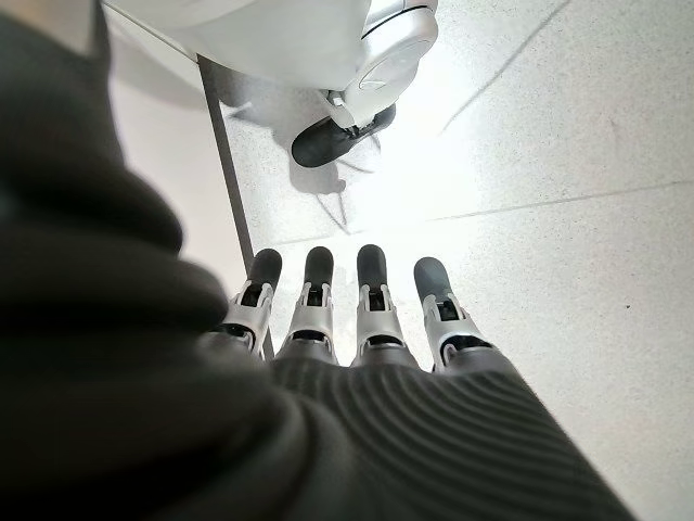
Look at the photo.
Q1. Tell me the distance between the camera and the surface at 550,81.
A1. 18.8 inches

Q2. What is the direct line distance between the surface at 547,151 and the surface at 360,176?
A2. 11.3 inches

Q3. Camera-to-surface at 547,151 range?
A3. 19.5 inches

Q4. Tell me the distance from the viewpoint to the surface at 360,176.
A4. 22.0 inches

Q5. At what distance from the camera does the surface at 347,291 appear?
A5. 23.9 inches

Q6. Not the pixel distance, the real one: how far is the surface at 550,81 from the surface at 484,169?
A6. 5.9 inches

